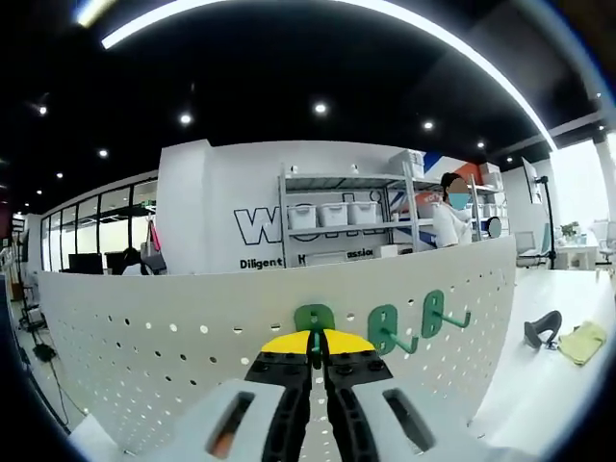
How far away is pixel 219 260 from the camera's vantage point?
7.786 feet

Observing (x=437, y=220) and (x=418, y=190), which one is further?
(x=418, y=190)

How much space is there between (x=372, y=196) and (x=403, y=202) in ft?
1.682

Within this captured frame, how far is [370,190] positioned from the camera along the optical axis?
109.46 inches

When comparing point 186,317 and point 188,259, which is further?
point 188,259

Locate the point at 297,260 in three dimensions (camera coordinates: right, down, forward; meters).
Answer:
(-0.188, 0.311, 2.548)

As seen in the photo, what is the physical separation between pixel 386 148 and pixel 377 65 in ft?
4.865

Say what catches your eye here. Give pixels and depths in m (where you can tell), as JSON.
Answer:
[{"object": "white table", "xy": [540, 386]}, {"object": "yellow cloth", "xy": [583, 342]}, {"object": "white pegboard", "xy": [144, 332]}, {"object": "green hook", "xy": [315, 319], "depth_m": 0.121}]

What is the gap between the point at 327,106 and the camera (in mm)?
2320

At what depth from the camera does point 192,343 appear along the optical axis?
11.2cm

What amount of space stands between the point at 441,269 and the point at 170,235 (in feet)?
8.576

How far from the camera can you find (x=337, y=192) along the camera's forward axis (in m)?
2.696

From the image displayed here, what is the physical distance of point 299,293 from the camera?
126mm

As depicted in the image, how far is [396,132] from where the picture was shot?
9.067 feet

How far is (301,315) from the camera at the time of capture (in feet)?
0.393

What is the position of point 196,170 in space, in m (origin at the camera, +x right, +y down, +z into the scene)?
(-1.426, -0.795, 2.122)

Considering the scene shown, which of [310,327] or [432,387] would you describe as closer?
[310,327]

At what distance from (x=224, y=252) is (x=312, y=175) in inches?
56.13
